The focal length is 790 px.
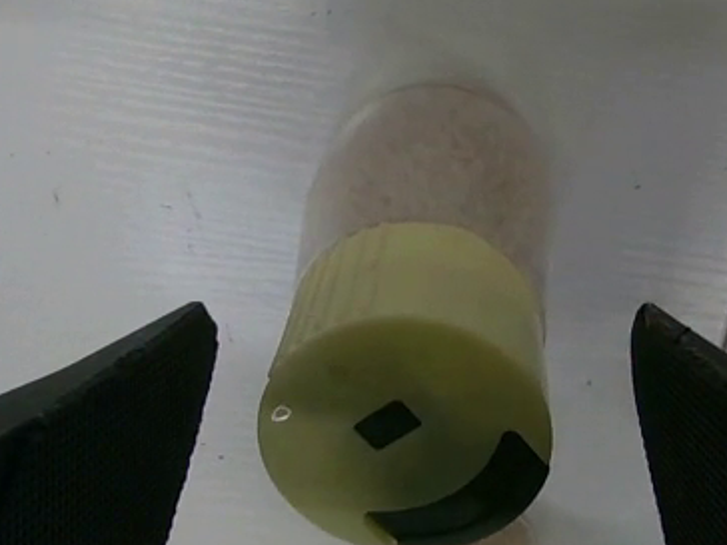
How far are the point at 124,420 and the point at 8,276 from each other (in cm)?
15.0

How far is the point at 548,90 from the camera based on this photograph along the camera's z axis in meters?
0.199

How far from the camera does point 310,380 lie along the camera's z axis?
0.392ft

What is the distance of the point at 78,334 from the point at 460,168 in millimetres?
130

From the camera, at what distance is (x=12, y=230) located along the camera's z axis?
23.9 cm

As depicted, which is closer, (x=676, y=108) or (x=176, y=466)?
(x=176, y=466)

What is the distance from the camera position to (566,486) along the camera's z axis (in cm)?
25.9

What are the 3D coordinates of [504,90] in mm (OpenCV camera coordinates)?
(37, -48, 201)

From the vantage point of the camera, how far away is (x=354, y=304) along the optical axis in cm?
11.9

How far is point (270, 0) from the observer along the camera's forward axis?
0.198m

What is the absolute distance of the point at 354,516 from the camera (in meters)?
0.131

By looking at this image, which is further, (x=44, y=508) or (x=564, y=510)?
(x=564, y=510)

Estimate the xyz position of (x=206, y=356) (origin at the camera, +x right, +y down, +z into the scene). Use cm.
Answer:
(-2.9, 1.6, 15.3)

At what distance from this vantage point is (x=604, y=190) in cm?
21.0

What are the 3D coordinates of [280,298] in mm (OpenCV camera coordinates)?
(-24, 7, 238)

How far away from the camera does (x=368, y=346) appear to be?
0.116 m

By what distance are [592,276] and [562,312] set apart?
0.014 metres

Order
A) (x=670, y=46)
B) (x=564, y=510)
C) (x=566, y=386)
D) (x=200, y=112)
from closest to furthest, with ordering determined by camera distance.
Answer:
(x=670, y=46)
(x=200, y=112)
(x=566, y=386)
(x=564, y=510)

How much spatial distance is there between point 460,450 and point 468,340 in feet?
0.064

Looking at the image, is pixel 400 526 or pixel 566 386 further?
pixel 566 386

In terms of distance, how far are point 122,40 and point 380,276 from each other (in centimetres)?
12.2

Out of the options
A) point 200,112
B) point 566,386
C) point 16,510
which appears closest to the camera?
point 16,510

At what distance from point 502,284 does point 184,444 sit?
0.201 feet
